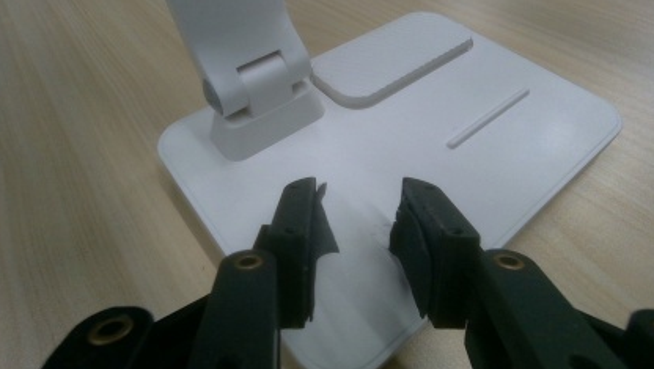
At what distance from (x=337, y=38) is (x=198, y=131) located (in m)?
0.12

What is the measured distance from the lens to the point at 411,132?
0.459 ft

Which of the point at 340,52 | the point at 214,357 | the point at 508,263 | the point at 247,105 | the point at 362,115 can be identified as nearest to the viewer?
the point at 214,357

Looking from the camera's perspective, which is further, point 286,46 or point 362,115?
point 362,115

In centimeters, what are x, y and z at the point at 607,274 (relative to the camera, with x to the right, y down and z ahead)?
(9.7, 3.1, 11.6)

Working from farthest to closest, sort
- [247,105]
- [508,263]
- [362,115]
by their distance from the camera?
[362,115], [247,105], [508,263]

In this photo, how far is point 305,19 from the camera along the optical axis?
23.4 cm

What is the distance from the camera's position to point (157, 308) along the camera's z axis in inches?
4.49

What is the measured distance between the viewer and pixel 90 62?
20.9cm

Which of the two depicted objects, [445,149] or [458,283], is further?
[445,149]

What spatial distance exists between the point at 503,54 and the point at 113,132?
0.20m

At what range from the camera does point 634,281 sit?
11.4 cm

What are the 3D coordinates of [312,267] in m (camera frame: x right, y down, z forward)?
(-0.003, 0.019, 0.078)

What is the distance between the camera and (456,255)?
0.231 feet

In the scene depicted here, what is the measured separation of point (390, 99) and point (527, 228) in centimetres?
7.6

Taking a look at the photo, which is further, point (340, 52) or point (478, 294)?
point (340, 52)

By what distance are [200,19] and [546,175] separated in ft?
0.43

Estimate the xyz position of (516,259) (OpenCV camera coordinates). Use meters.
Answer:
(0.038, 0.015, 0.068)

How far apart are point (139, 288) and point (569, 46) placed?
0.26 m

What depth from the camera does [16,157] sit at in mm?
161

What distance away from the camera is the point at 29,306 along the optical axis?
0.12 metres

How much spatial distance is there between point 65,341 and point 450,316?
2.79 inches

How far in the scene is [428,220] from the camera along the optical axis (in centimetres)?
7.8
